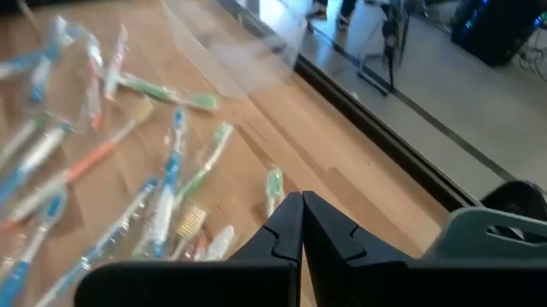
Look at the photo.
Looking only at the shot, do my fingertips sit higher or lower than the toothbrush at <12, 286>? The fingertips are higher in the shot.
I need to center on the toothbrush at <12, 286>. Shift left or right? I'm going with left.
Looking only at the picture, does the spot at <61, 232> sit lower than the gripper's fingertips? Yes.
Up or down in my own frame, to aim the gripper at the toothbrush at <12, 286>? It's down.
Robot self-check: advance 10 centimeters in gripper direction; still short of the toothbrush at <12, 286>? No.
